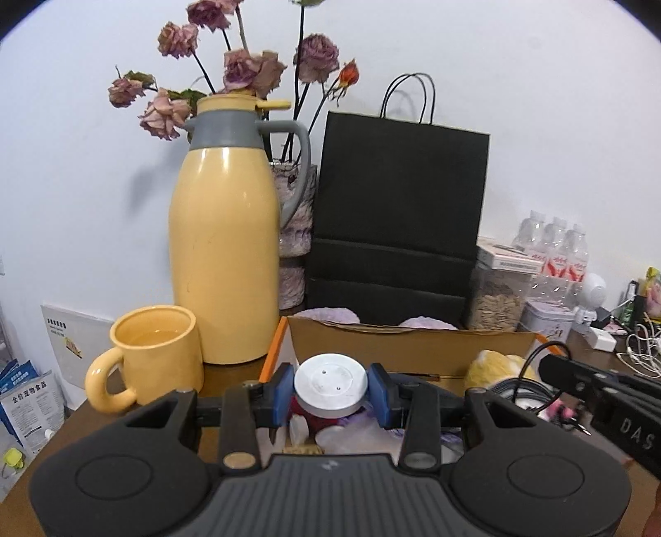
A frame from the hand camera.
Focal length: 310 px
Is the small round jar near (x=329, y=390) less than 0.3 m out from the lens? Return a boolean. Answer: true
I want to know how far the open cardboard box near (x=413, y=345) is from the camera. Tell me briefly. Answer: Estimated at 0.338 m.
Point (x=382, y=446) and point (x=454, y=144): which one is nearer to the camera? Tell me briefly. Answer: Point (x=382, y=446), by the look of it.
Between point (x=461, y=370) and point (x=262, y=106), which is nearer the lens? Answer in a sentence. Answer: It looks like point (x=262, y=106) is nearer.
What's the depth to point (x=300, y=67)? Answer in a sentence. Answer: I'd estimate 0.306 m.
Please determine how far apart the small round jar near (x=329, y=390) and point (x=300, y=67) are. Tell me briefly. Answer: Somewhere around 0.376 m.
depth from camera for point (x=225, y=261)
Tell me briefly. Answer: Roughly 0.308 m.
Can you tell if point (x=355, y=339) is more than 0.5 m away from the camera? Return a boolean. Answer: false
